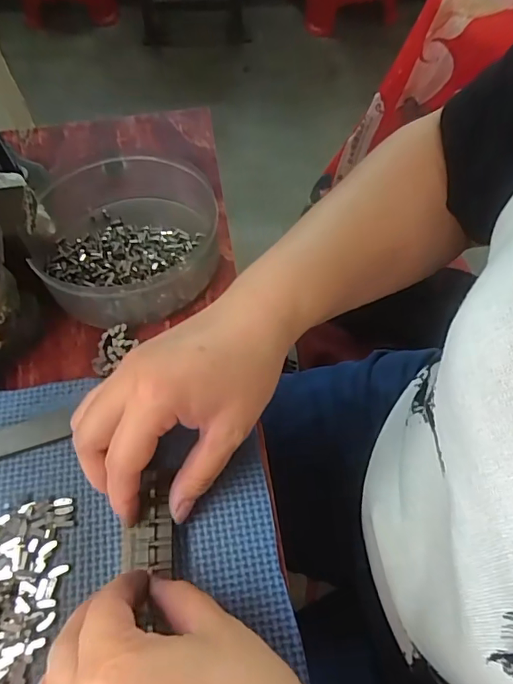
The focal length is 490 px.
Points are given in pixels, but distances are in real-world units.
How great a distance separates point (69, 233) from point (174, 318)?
4.89 inches

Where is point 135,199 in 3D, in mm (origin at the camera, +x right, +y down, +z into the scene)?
(-103, -122, 417)

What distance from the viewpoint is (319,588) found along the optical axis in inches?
18.64

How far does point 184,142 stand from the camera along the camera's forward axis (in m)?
0.461

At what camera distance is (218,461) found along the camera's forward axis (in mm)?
253

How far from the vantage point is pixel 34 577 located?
254 millimetres

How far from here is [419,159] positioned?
0.331 metres

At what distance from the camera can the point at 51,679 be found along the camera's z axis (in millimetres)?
180

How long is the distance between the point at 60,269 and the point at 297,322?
20.6 cm

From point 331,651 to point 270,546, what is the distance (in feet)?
0.691

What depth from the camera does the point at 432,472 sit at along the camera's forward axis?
302mm

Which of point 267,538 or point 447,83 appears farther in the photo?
point 447,83

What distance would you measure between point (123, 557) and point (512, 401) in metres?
0.206

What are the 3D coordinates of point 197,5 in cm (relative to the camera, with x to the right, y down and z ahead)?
(-24.2, -138.6, 201.5)

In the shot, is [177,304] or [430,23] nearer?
[177,304]

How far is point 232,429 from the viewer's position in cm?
25.0

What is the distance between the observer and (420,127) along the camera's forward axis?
0.341 m

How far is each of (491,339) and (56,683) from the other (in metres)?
0.208

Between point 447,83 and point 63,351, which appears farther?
point 447,83

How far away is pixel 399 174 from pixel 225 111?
1511 millimetres

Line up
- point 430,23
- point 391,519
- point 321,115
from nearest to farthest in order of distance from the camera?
point 391,519
point 430,23
point 321,115

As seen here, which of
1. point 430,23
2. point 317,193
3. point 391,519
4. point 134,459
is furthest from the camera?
point 317,193

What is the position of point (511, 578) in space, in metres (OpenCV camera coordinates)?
(0.092, 0.085, 0.176)
